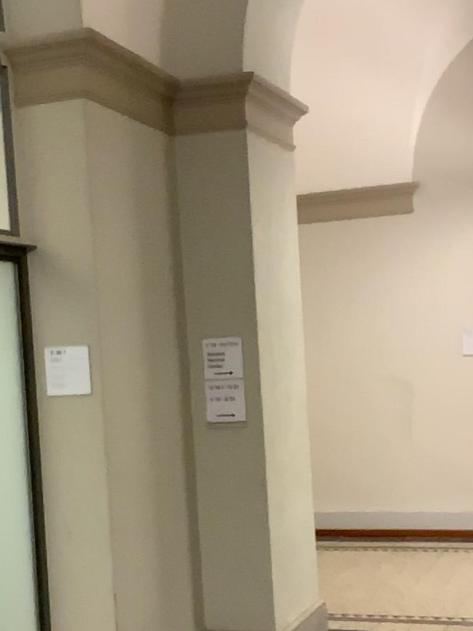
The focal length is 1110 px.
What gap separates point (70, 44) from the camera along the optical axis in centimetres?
479

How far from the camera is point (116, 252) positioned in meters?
4.89

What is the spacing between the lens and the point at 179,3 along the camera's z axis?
197 inches

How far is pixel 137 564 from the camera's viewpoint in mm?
4790

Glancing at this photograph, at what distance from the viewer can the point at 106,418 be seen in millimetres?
4737

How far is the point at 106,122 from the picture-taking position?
4919 millimetres

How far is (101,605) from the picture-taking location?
461 cm
